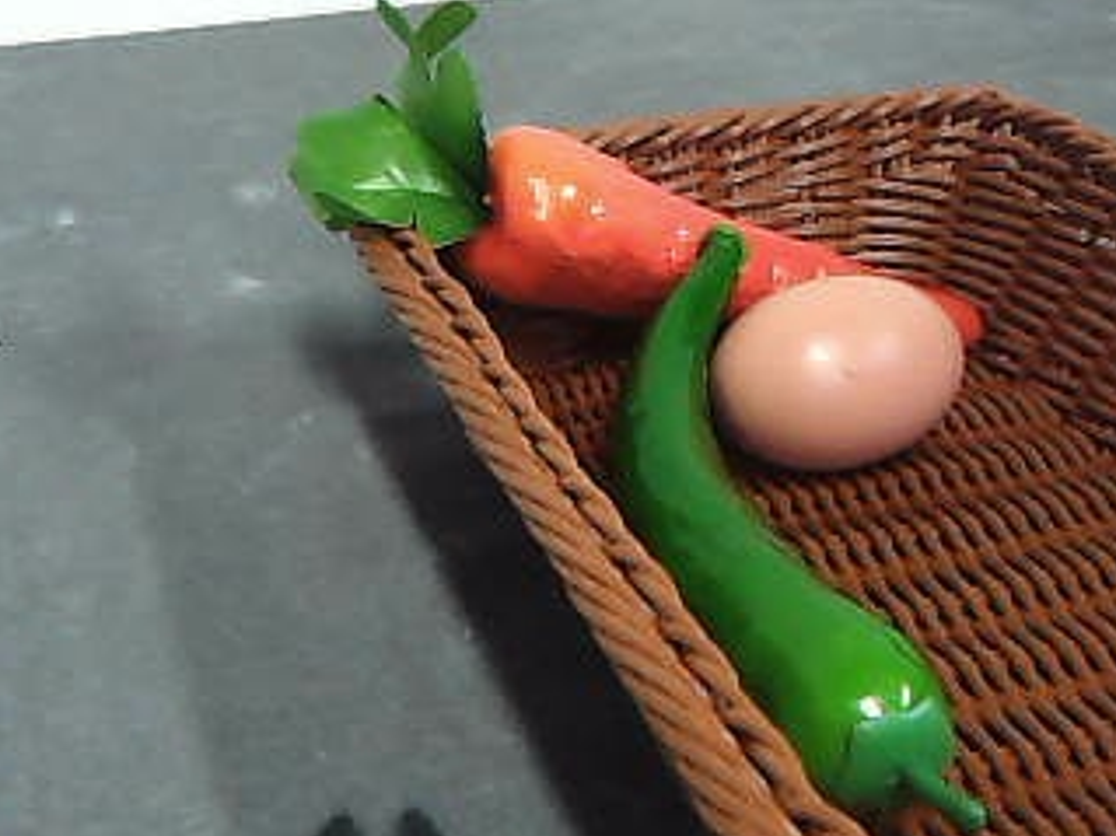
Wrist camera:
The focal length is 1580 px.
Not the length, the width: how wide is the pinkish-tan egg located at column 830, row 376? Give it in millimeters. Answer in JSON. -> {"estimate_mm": 55}
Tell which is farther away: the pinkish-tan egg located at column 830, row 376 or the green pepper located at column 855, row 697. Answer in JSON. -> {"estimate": "pinkish-tan egg"}
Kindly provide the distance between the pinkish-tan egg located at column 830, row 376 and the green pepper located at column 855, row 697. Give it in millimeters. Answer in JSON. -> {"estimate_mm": 114}
